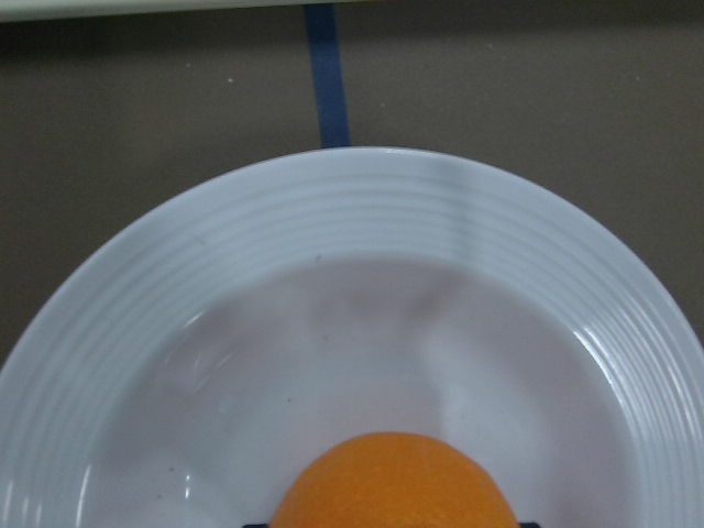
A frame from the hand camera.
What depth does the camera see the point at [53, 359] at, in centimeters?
About 13.5 cm.

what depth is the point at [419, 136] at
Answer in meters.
The depth is 0.177 m.

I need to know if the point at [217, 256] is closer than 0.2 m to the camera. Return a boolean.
True

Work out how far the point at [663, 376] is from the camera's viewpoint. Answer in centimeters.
Close to 15.1 cm.

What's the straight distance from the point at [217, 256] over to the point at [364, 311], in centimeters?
That's roughly 4.9 cm.

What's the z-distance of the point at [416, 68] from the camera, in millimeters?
I'd estimate 176 mm.

